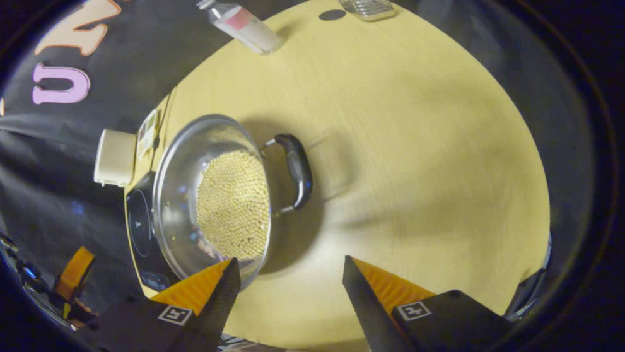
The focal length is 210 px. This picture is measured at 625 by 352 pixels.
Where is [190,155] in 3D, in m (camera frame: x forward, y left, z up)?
(0.295, 0.206, 0.042)

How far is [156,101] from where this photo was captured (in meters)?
0.50

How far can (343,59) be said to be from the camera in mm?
249

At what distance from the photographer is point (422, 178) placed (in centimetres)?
19.1

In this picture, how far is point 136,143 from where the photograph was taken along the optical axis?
580mm

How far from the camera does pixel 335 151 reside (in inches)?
9.32

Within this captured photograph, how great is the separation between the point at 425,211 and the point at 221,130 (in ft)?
0.91

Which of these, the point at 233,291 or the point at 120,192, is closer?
the point at 233,291

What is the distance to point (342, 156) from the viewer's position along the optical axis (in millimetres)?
232

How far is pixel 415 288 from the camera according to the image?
8.8cm

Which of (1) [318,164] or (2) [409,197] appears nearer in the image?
(2) [409,197]

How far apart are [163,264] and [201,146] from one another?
298 millimetres

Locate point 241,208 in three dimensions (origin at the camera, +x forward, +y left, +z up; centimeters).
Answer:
(28.3, 10.5, -5.5)

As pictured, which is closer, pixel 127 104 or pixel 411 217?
pixel 411 217

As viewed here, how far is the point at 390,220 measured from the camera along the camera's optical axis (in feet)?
0.65

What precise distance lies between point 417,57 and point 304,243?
12.63 inches

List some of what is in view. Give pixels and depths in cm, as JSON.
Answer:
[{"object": "pot", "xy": [181, 170], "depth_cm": 30.2}]

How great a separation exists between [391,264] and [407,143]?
14.9 cm
